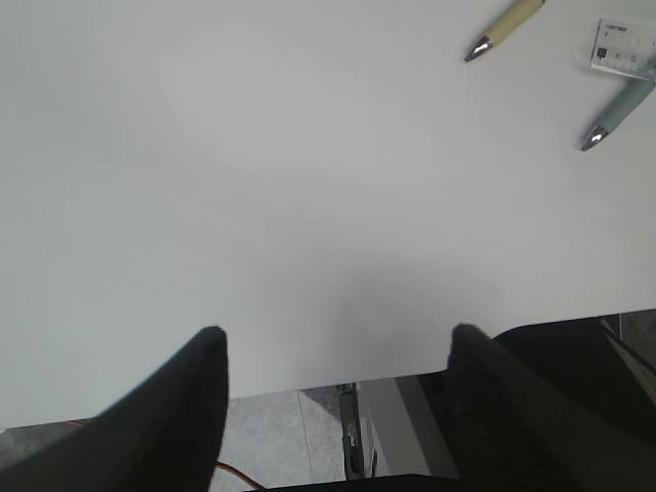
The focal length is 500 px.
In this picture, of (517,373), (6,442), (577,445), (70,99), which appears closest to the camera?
(577,445)

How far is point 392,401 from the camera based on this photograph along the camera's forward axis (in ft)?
2.773

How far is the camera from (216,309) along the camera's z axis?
1.084 feet

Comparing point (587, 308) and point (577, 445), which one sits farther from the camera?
point (587, 308)

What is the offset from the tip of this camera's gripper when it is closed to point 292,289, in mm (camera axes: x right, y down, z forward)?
(-26, 7, 209)

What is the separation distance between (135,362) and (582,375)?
0.559m

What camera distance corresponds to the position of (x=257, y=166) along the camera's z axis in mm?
318

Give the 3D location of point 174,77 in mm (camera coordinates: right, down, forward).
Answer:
(-94, -94, 310)

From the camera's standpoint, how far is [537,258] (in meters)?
0.331

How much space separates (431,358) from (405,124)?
155 millimetres

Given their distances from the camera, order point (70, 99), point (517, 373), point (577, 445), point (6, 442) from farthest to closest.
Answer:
point (6, 442) > point (70, 99) > point (517, 373) > point (577, 445)

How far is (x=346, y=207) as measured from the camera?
12.70 inches

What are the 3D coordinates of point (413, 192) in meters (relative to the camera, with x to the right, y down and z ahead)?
(0.054, -0.025, 0.322)

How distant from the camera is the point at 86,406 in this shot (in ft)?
1.110

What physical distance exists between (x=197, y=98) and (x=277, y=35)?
62 millimetres

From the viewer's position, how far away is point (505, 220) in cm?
32.7

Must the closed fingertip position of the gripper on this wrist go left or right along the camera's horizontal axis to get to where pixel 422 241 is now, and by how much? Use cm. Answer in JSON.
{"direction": "right", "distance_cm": 5.9}

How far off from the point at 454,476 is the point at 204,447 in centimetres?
65.3

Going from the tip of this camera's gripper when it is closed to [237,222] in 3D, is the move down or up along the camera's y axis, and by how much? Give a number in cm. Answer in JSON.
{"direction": "up", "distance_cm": 3.7}

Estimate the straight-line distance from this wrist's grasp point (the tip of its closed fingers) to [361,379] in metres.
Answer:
0.230

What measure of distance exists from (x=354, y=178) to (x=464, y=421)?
0.739 feet

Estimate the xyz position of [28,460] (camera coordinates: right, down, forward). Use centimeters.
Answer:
(-4.1, 3.1, 6.8)

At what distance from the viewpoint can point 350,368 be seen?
338mm

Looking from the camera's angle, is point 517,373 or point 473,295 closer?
point 517,373

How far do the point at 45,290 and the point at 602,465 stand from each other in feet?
1.117

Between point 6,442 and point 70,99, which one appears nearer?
point 70,99

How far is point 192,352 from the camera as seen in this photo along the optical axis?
0.336 feet
